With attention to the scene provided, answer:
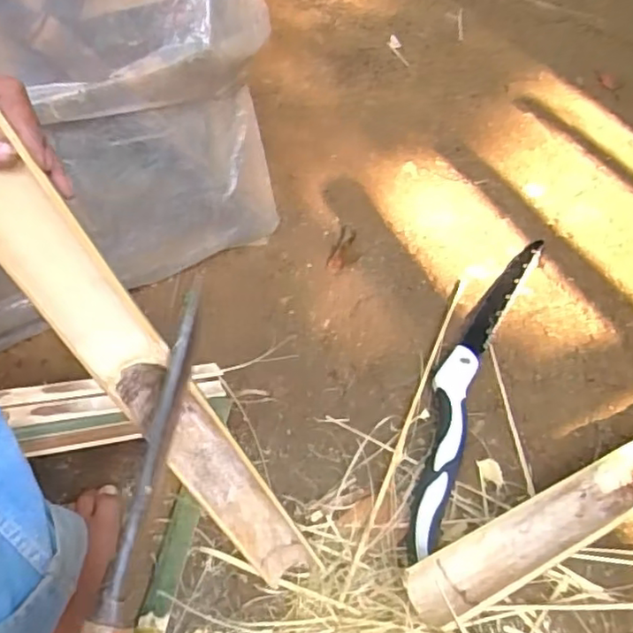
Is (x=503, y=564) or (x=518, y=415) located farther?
(x=518, y=415)

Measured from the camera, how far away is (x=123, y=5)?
725 mm

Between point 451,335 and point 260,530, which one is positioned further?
point 451,335

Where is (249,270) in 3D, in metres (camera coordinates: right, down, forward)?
(-0.101, -0.069, 0.946)

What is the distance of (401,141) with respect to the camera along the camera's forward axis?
1.178m

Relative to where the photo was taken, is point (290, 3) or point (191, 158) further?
point (290, 3)

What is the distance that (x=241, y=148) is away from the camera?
0.859 m

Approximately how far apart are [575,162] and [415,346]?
55.6 centimetres

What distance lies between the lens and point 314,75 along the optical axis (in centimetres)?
137.2

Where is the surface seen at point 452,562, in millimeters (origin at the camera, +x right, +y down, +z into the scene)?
(132, 239, 605)

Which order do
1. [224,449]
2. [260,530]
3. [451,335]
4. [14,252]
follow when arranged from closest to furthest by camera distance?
[14,252]
[224,449]
[260,530]
[451,335]

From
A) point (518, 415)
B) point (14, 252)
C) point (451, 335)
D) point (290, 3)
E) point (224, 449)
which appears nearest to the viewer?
point (14, 252)

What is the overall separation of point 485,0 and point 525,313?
1143 mm

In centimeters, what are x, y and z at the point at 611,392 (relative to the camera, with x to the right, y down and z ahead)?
(37.7, 9.8, 79.7)

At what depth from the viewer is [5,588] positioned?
1.596ft

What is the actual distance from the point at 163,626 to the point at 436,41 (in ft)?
4.509

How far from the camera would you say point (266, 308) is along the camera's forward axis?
88.3 cm

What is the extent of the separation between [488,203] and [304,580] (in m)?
0.698

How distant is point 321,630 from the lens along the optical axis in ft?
1.966

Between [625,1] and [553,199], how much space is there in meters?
0.976

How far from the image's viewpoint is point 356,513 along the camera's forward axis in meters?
0.683

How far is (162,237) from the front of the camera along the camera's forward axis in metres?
0.845

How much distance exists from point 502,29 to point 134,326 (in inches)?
54.97
